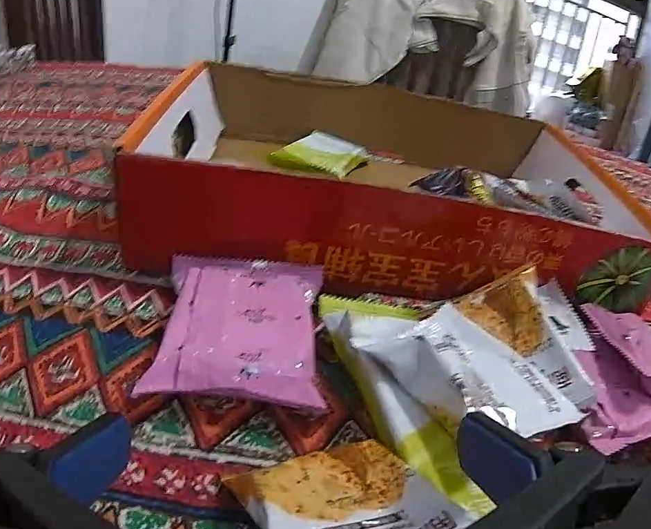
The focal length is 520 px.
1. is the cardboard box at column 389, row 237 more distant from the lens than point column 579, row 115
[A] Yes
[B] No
B
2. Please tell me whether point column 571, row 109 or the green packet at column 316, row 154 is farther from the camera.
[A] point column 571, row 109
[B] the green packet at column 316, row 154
A
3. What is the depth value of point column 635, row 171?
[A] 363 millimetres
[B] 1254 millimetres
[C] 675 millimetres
C
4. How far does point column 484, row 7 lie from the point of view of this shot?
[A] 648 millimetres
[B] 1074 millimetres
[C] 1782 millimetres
B
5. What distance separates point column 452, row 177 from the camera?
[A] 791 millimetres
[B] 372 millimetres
B
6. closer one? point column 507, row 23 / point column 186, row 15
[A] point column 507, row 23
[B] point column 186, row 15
A
